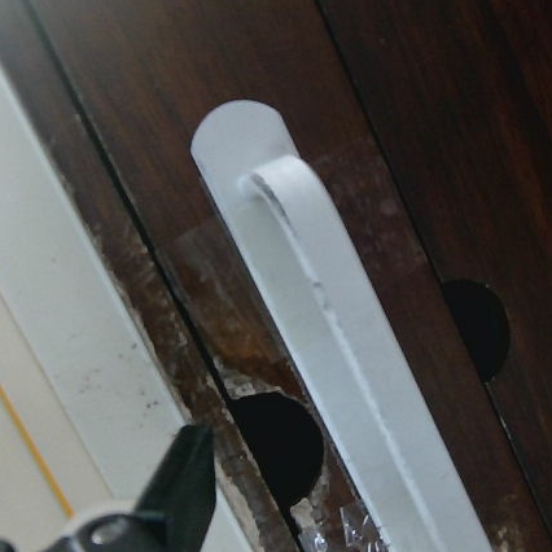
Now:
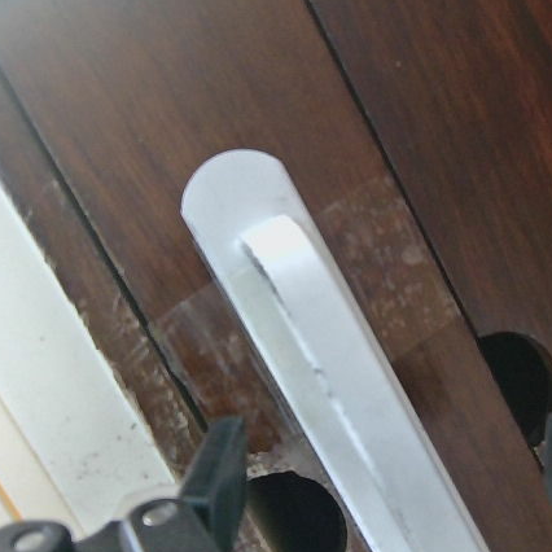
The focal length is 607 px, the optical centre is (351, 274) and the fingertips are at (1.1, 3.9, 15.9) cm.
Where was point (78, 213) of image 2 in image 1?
[96, 145]
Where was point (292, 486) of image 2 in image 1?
[277, 403]
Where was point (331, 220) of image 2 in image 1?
[320, 171]
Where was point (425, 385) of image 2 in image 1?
[396, 320]
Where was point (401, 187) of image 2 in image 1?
[381, 147]
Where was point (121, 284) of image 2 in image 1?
[132, 213]
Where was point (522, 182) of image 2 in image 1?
[482, 152]
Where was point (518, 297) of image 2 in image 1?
[476, 250]
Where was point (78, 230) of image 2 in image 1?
[96, 160]
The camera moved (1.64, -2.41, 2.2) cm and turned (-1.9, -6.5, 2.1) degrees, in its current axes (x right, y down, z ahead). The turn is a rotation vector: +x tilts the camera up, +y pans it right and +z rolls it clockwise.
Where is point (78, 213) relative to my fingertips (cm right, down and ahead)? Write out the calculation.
In image 1: (96, 145)
Lens distortion: small
With the camera's turn undone = (96, 145) rotated by (1.9, 6.5, -2.1) degrees = (167, 137)
Shift in x = 167 - 78 = 89 px
Pixels from centre = 167 - 351 = -184 px
Depth = (focal length * move right - pixels from centre * move ahead) / shift = (607 * 1.64 - (-184) * 2.2) / 89 = (995.48 - (-404.8)) / 89 = 1400.28 / 89 = 15.7 cm
Right of the camera = (x - centre x) * depth / focal length = (78 - 351) * 15.7 / 607 = -7.1 cm
Down from the camera = (y - centre y) * depth / focal length = (213 - 274) * 15.7 / 607 = -1.6 cm
Offset = (right, down, depth) - fingertips = (-7.1, -1.6, 15.7) - (1.1, 3.9, 15.9) = (-8.2, -5.5, -0.2) cm
Between the fingers? no
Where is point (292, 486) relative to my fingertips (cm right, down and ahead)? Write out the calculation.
In image 1: (277, 403)
Lens distortion: small
With the camera's turn undone = (277, 403) rotated by (1.9, 6.5, -2.1) degrees = (351, 383)
Shift in y = 383 - 486 = -103 px
Pixels from centre = 383 - 274 = 109 px
Depth = (focal length * move down - pixels from centre * move ahead) / shift = (607 * (-2.41) - 109 * 2.2) / (-103) = (-1462.87 - 239.8) / (-103) = -1702.67 / (-103) = 16.5 cm
Right of the camera = (x - centre x) * depth / focal length = (292 - 351) * 16.5 / 607 = -1.6 cm
Down from the camera = (y - centre y) * depth / focal length = (486 - 274) * 16.5 / 607 = 5.8 cm
Offset = (right, down, depth) - fingertips = (-1.6, 5.8, 16.5) - (1.1, 3.9, 15.9) = (-2.7, 1.9, 0.6) cm
Between the fingers? no
